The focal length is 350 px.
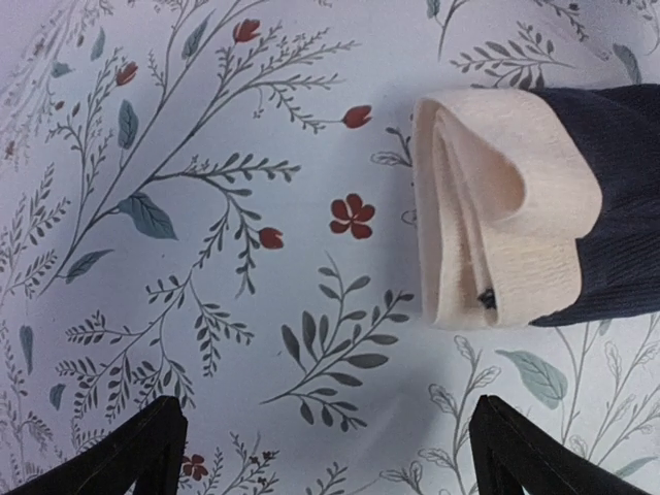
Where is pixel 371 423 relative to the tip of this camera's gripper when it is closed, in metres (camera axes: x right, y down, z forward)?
(0.016, 0.014, 0.022)

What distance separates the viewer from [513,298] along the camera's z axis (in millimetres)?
80

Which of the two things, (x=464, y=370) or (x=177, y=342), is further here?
(x=177, y=342)

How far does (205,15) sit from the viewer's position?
0.151 meters

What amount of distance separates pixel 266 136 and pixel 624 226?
0.437ft

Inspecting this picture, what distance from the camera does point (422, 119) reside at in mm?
101

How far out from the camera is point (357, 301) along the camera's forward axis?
0.122 m

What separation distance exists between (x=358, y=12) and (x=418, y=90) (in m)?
0.049

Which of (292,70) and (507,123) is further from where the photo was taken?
(292,70)

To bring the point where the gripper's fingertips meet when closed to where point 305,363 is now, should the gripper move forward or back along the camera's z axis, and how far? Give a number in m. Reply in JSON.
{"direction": "forward", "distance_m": 0.029}

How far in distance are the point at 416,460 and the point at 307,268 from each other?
83 mm

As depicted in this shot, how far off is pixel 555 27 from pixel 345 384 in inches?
6.97

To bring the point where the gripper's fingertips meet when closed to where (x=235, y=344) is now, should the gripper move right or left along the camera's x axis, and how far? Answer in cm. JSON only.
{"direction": "left", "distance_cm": 3.6}

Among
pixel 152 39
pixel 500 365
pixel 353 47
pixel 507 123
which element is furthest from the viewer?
pixel 152 39

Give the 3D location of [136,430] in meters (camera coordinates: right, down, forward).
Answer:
(-0.047, 0.046, 0.069)

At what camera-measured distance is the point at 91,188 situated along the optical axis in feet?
0.504

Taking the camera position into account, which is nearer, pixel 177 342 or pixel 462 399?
pixel 462 399

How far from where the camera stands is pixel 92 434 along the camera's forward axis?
0.460 feet

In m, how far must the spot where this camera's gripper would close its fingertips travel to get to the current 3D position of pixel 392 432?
0.035

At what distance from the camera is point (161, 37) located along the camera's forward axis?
156 mm

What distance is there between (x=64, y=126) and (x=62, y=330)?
4.76 inches

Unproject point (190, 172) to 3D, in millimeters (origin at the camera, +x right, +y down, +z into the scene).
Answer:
(-58, -30, 141)

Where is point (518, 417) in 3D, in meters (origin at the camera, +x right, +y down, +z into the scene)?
(0.050, 0.045, 0.075)

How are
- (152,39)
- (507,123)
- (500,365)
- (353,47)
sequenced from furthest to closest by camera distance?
(152,39)
(353,47)
(500,365)
(507,123)

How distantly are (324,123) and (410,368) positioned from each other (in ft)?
0.317

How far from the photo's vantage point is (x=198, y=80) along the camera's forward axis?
5.75 inches

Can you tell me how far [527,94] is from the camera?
0.288 ft
